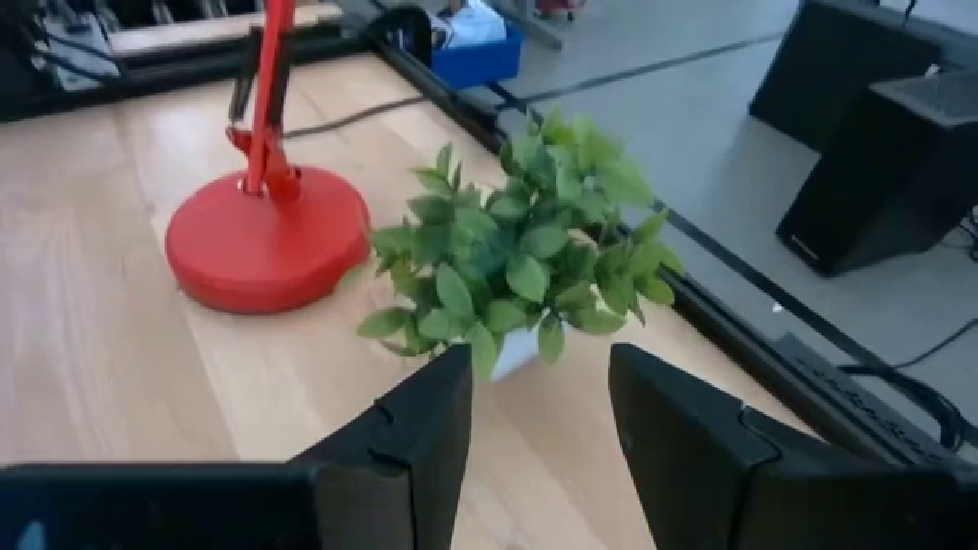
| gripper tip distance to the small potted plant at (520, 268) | 0.101 m |
